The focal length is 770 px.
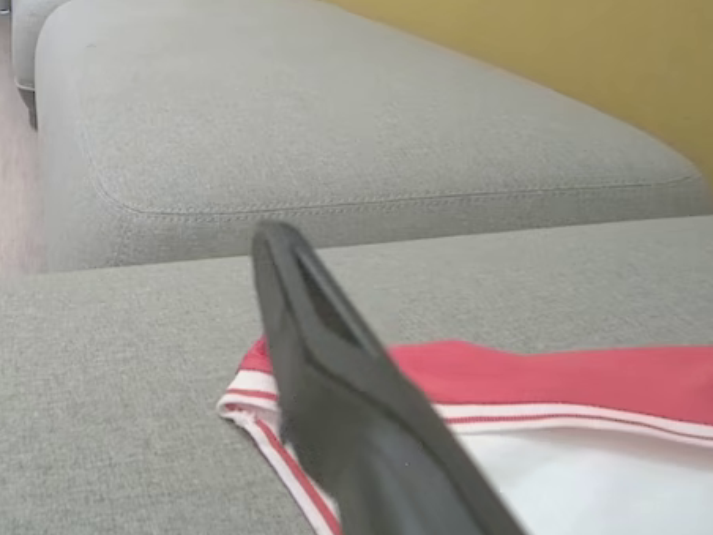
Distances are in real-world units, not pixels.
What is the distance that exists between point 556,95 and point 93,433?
732mm

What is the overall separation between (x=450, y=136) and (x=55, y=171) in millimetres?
416

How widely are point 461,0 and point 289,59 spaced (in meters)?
0.37

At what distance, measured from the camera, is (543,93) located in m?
0.90

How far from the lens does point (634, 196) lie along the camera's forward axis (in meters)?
0.72

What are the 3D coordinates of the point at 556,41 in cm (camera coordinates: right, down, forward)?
(22.6, -26.8, 99.7)

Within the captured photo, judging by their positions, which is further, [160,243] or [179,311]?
[160,243]

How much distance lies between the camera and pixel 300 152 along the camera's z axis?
655 mm

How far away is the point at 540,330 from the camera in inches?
15.22

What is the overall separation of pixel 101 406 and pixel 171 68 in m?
0.64

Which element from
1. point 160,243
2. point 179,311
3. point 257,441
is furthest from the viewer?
point 160,243

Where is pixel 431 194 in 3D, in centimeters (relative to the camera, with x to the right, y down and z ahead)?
(5.5, -5.8, 65.3)

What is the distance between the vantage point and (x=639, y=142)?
2.608 ft

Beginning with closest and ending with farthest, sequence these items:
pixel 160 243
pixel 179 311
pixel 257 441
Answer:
pixel 257 441, pixel 179 311, pixel 160 243

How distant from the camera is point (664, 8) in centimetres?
85.4

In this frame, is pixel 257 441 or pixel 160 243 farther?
pixel 160 243

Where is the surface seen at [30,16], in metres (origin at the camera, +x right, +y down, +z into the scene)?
(-0.707, -0.565, 1.581)

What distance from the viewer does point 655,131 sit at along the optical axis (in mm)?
884

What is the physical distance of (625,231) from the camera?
20.75 inches

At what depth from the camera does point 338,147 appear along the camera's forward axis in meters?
0.67

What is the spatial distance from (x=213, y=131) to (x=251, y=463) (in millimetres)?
447

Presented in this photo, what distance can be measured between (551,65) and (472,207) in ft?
1.36

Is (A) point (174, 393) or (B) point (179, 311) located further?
(B) point (179, 311)
